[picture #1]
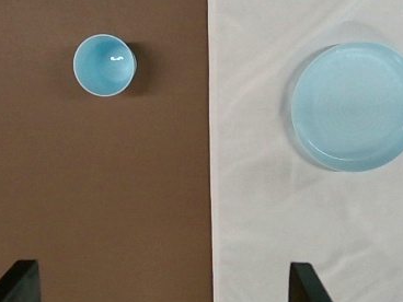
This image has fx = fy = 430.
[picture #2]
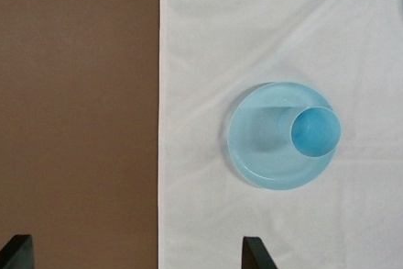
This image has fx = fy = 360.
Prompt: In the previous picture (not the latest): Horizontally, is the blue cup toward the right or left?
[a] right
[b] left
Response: b

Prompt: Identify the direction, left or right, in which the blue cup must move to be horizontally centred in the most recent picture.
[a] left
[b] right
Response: a

